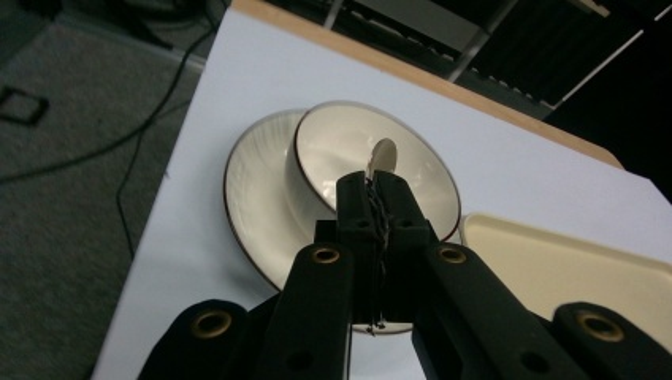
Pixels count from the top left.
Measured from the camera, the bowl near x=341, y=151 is 23.5 centimetres away.
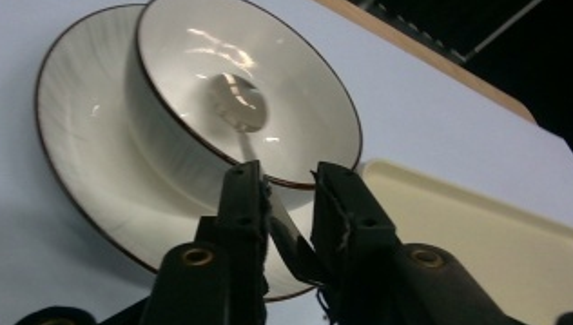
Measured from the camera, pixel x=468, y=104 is 54.1 centimetres away.
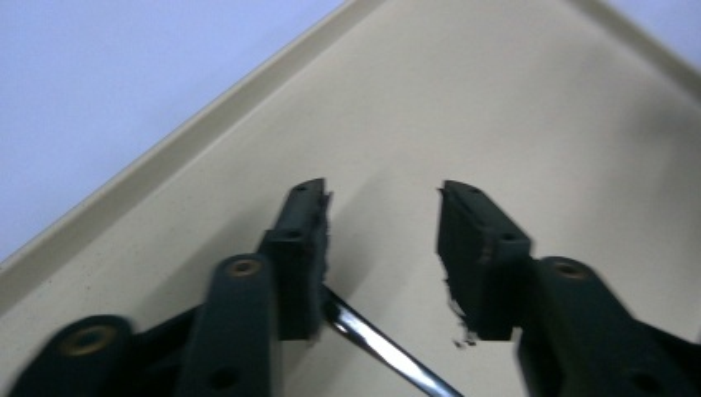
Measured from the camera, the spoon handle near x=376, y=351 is 13.0 centimetres away.
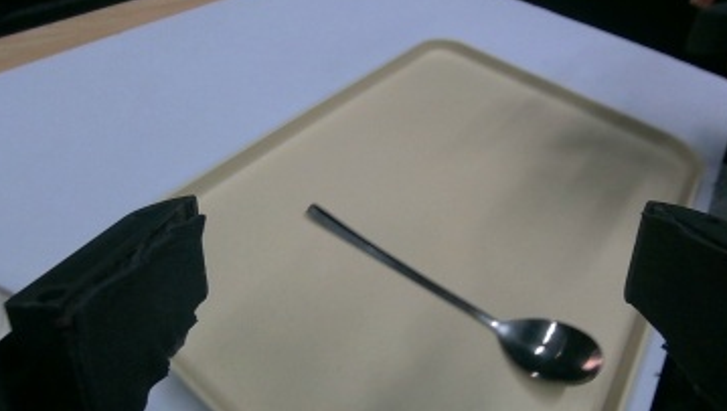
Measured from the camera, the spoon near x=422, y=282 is 25.3 centimetres away.
